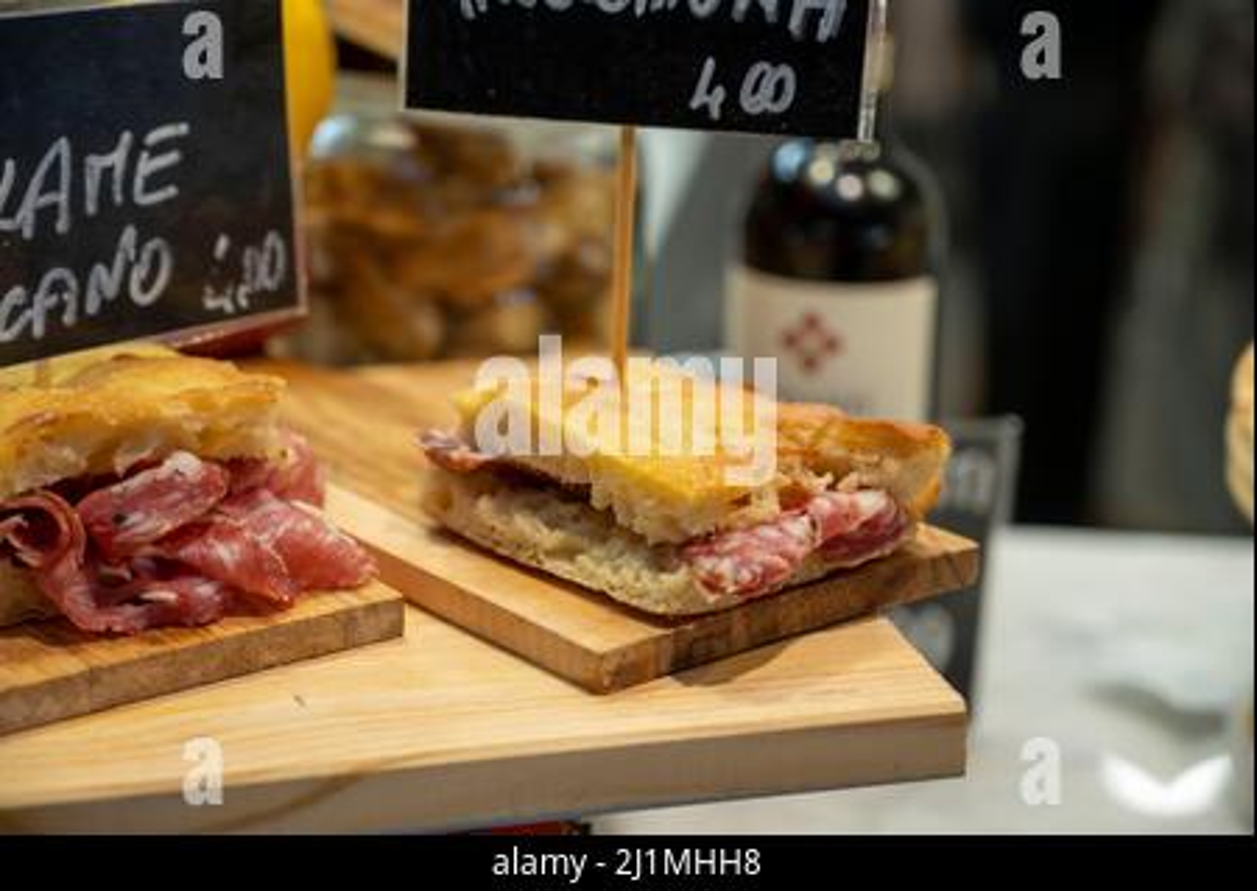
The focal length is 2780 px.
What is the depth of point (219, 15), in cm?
83.9
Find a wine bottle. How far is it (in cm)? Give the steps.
Location: (842, 277)
Edge pixels: (828, 143), (858, 414)
Apparent size = √((858 − 828)² + (414 − 143)²) = 273 px
True size ≈ 10.4 cm
Distance from the camera = focal length × true size / apparent size = 2780 × 10.4 / 273 = 105.9 cm
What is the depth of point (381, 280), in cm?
109.2
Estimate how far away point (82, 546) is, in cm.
76.5
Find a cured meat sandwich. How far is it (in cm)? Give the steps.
Location: (680, 498)
Edge pixels: (428, 487), (937, 498)
Apparent size = √((937 − 428)² + (498 − 487)²) = 509 px
True size ≈ 14.9 cm
Distance from the camera = focal length × true size / apparent size = 2780 × 14.9 / 509 = 81.4 cm
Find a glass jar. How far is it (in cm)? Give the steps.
Location: (451, 233)
Edge pixels: (308, 238), (613, 227)
Apparent size = √((613 − 308)² + (238 − 227)²) = 305 px
True size ≈ 12.0 cm
Distance from the camera = focal length × true size / apparent size = 2780 × 12.0 / 305 = 109.4 cm
